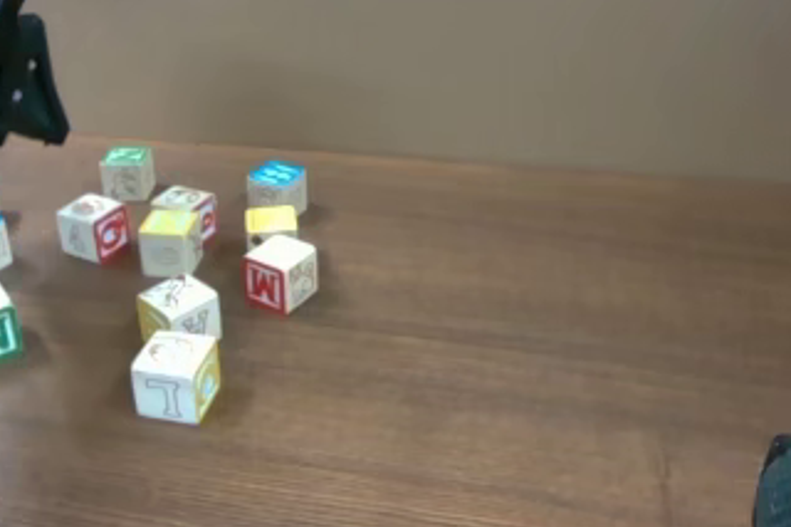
From the hand's current position, the plain white cube @ (x=176, y=379) is to the left.
Depth-wise, along the approach, the plain white cube @ (x=176, y=379) lies in front of the fingers by 22cm.
